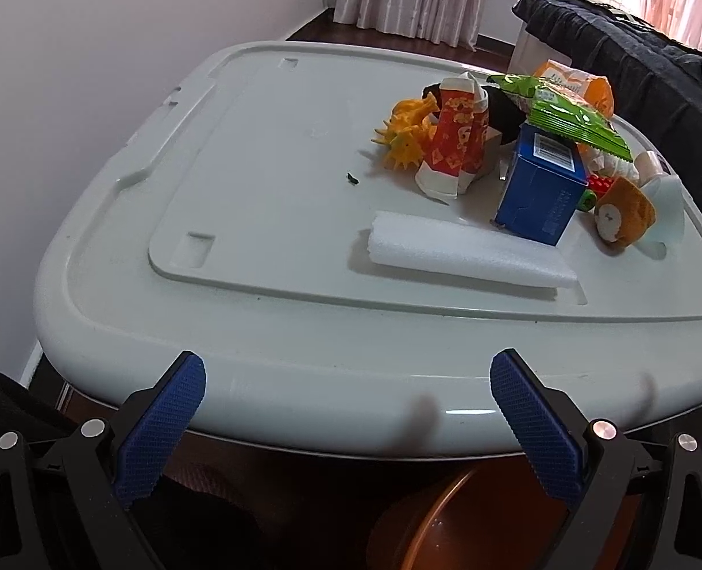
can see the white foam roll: YES.
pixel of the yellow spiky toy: <404, 137>
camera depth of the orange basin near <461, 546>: 31.6 cm.
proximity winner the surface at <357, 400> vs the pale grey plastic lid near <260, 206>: The surface at <357, 400>.
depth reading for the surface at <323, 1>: 144.5 cm.
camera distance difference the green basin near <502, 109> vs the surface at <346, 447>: Not in view.
